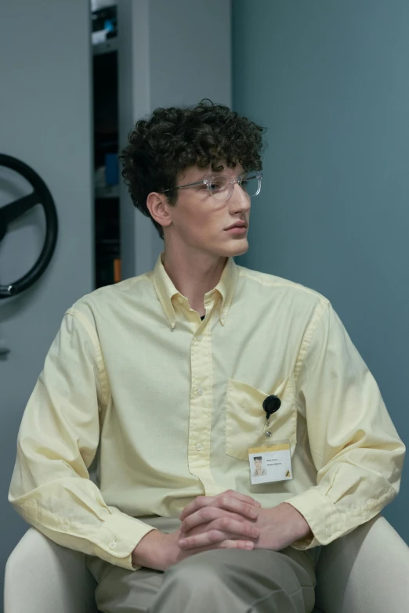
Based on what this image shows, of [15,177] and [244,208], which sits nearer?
[244,208]

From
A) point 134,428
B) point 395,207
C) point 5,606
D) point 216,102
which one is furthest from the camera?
point 216,102

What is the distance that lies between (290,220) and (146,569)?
132 centimetres

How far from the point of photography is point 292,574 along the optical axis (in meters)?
1.27

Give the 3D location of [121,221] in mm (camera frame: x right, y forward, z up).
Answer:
(-293, 2525, 303)

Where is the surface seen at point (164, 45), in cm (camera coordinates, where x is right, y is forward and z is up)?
(-13, 237, 87)

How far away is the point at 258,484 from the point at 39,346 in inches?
39.1

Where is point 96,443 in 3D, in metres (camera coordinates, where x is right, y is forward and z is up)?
(-0.24, 1.55, -0.30)

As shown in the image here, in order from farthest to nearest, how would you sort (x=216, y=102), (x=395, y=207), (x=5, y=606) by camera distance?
(x=216, y=102) > (x=395, y=207) > (x=5, y=606)

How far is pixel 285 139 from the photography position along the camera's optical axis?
236 centimetres

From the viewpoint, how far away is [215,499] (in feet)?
4.43

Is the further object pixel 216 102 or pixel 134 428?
pixel 216 102

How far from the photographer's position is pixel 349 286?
7.06 ft

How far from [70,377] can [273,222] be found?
1137 millimetres

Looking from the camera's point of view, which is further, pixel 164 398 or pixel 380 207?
pixel 380 207

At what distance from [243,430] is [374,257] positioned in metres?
0.78

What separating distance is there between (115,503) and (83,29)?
1500 mm

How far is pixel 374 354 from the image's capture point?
207 centimetres

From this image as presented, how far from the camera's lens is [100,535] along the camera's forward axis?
135cm

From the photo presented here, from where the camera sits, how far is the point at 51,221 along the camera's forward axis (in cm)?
220

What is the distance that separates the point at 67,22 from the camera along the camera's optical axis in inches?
87.6

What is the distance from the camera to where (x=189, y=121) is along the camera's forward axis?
162cm

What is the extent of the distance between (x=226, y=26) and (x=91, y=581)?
188cm
